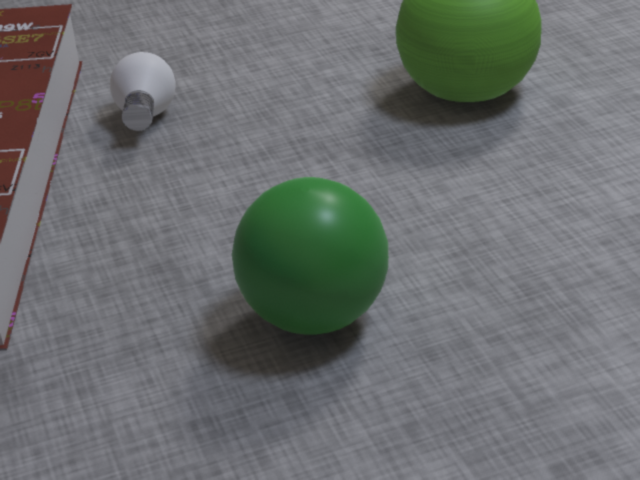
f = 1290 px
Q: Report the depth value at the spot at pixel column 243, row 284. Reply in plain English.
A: From where the picture was taken, the spot at pixel column 243, row 284 is about 45.6 cm away.
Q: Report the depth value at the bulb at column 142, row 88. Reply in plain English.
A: From where the picture was taken, the bulb at column 142, row 88 is about 59.5 cm away.
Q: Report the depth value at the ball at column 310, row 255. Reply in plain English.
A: From where the picture was taken, the ball at column 310, row 255 is about 44.0 cm away.
